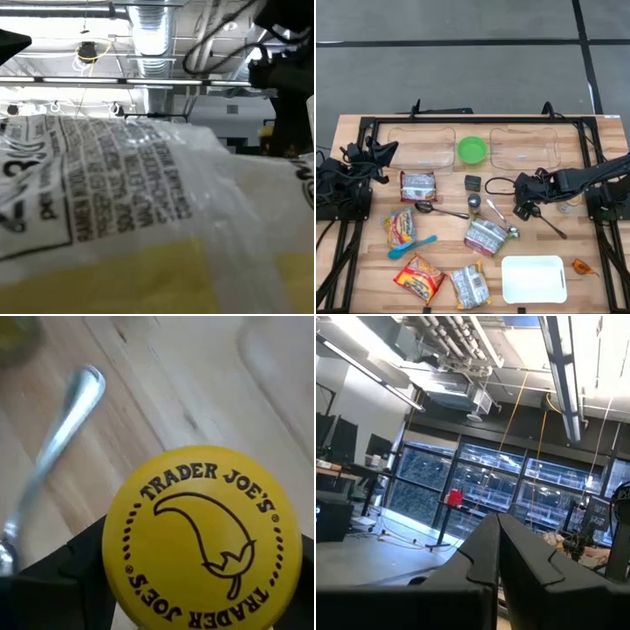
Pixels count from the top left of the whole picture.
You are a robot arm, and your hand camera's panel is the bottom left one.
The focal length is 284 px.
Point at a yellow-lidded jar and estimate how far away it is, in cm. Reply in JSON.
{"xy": [200, 536], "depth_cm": 6.9}
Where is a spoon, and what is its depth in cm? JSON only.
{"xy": [39, 465], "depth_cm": 18.1}
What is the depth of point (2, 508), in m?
0.177
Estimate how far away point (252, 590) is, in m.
0.067
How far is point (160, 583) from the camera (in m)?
0.067
